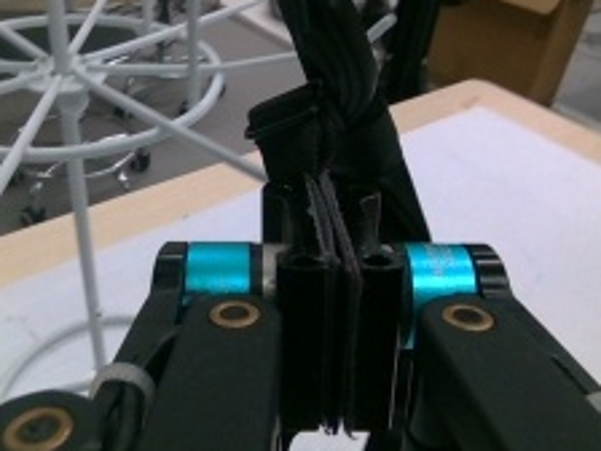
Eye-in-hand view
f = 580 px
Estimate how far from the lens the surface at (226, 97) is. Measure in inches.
80.3 inches
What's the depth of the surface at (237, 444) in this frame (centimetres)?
5.4 centimetres
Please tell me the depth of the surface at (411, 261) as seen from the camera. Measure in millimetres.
91 millimetres
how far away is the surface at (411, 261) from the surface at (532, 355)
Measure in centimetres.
2.6 centimetres
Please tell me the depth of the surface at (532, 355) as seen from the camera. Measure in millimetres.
68 millimetres
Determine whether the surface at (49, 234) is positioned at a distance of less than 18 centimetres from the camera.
no
